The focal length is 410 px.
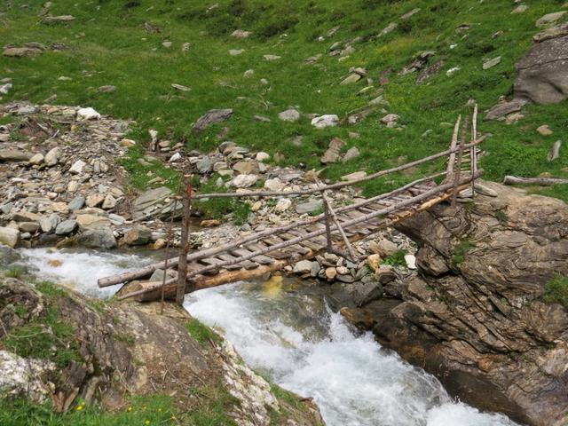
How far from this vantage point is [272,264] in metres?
9.41

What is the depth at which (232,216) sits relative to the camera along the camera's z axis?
56.4 ft

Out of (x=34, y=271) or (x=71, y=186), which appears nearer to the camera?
(x=34, y=271)

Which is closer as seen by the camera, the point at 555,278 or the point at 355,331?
the point at 555,278

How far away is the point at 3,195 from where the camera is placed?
18.0 m

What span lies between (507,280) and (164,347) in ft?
28.3

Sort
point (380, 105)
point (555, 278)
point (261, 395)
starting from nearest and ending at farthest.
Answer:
1. point (261, 395)
2. point (555, 278)
3. point (380, 105)

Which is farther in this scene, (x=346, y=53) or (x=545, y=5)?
(x=346, y=53)

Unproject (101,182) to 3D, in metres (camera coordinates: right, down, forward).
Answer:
(-8.42, -1.41, 19.16)

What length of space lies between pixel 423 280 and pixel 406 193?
2.93 metres

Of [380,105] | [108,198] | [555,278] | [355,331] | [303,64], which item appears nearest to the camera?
[555,278]

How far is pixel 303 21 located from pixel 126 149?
23.0 m

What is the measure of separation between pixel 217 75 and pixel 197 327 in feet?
84.4

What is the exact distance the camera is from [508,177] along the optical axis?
1441cm

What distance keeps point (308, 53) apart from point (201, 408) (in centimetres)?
3018

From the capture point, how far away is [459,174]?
1163 cm

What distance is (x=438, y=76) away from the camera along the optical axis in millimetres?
23141

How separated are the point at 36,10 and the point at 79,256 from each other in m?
46.0

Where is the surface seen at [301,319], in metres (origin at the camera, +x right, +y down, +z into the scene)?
(0.51, 3.18, 12.34)

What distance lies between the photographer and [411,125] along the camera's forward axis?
20.3 metres

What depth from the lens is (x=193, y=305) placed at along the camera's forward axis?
40.2ft

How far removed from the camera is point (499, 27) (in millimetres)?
24125

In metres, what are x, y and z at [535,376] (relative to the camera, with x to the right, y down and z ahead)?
(5.91, 3.85, 9.74)
